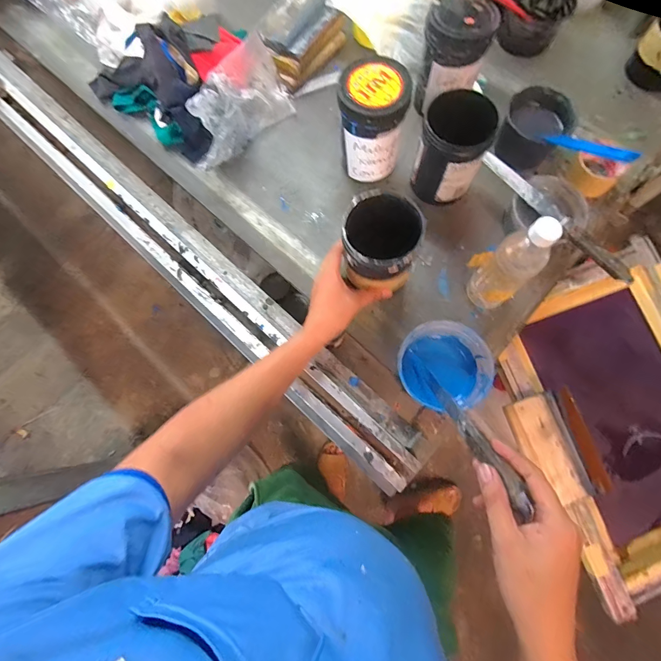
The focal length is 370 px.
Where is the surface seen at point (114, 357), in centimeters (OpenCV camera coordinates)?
(-89.5, 10.9, 158.3)

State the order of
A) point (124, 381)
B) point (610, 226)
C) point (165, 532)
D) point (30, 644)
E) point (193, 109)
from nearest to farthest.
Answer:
point (30, 644) → point (165, 532) → point (193, 109) → point (610, 226) → point (124, 381)

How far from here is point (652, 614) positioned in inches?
47.36

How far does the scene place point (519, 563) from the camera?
306 millimetres

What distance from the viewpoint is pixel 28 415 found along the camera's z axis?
1.477 metres

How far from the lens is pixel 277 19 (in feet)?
2.279

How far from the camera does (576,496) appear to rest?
0.617 m

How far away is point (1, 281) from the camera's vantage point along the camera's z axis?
1.582 m

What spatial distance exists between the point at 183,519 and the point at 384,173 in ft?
3.719

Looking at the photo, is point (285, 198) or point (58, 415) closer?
point (285, 198)

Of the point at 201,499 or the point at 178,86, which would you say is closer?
the point at 178,86

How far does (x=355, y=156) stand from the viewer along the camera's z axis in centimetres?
60.5

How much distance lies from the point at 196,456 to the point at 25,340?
1.566 m

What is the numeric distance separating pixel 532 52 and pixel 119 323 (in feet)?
5.329

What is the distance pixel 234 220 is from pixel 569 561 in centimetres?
64.7

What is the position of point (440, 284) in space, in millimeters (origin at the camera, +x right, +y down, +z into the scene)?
(186, -80, 628)

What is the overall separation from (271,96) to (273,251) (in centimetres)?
30.7

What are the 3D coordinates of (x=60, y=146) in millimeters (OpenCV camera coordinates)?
(-507, -347, 701)

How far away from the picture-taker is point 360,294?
0.544 m

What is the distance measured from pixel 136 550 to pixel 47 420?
1531 mm

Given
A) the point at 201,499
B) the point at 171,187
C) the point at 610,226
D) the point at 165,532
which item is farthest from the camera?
the point at 171,187

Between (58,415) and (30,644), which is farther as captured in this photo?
(58,415)

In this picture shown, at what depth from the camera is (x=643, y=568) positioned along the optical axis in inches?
24.46
